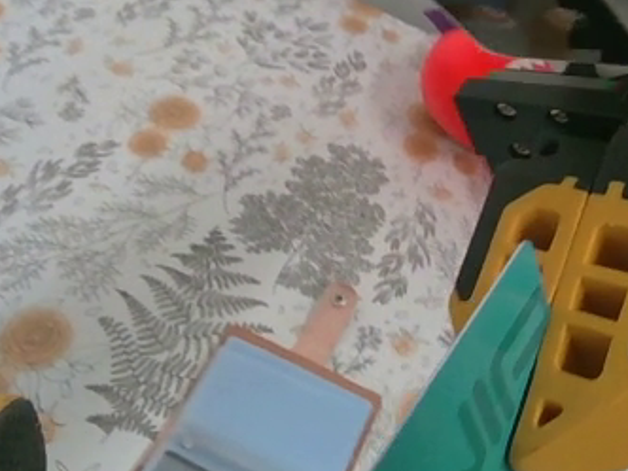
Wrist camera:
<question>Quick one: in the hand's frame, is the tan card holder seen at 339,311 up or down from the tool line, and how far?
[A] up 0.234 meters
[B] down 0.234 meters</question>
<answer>B</answer>
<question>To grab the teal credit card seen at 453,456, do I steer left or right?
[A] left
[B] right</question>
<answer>B</answer>
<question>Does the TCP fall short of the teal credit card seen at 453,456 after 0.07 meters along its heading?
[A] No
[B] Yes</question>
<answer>A</answer>
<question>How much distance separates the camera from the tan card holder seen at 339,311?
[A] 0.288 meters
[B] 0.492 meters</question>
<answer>B</answer>
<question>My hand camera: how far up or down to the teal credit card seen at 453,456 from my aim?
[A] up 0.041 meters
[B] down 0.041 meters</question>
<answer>B</answer>
